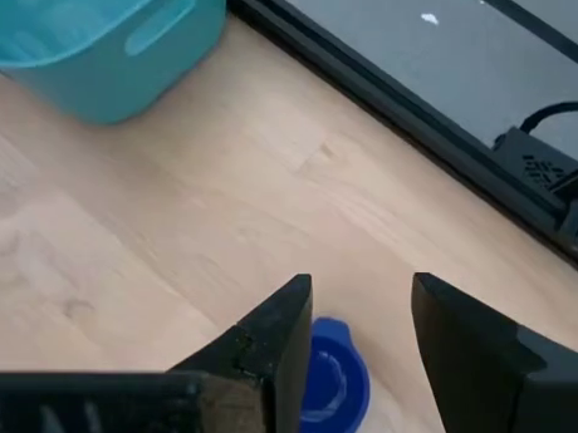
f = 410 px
Depth to point 147,156, please. Measure in mm. Just the number.
Answer:
257
Depth to point 398,190, please. Measure in mm. Just the number.
Answer:
250
Depth to point 373,93, please. Measure in mm. Just the number.
Answer:
258
Depth to point 387,198, please. Measure in mm. Just the number.
Answer:
249
Depth to point 292,304, please. Measure in mm. Just the number.
Answer:
84
Depth to point 14,244, please. Measure in mm. Just the number.
Answer:
240
Find the distance between point 416,161 and point 14,244. Measure in mm. Just the number.
Answer:
243
So how far is point 387,198 from point 147,156? Measure in mm. Just the number.
Answer:
150
